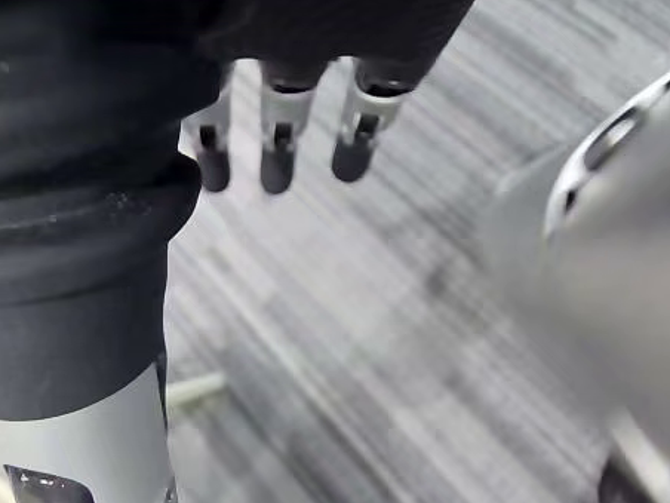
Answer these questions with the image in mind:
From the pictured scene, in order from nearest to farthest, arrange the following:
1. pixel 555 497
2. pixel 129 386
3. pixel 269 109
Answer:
pixel 129 386, pixel 269 109, pixel 555 497

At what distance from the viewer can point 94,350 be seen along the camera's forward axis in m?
0.058

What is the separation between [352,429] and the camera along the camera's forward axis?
585 millimetres

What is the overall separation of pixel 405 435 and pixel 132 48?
590 mm

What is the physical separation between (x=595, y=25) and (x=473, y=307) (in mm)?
358

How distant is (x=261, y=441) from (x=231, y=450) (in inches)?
1.85

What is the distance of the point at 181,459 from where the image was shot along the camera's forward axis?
0.635m

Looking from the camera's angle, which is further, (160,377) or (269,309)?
(269,309)

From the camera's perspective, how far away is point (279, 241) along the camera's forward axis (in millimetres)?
623

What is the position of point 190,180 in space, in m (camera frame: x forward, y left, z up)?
(0.060, 0.020, 0.010)

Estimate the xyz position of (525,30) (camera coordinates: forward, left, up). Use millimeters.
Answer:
(571, -229, 270)

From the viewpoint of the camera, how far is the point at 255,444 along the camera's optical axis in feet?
2.005

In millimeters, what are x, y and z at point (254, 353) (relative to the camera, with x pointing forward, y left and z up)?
(621, 113, -141)

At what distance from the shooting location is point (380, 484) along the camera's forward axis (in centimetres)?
57.2

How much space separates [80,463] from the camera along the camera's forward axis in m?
0.064

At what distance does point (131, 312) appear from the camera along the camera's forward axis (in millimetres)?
59

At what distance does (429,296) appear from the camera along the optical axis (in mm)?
576

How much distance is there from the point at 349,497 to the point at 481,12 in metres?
0.626

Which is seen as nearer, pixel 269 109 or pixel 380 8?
pixel 380 8

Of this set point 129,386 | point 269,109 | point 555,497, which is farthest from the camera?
point 555,497

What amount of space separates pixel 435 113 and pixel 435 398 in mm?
351

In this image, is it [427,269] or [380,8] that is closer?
[380,8]
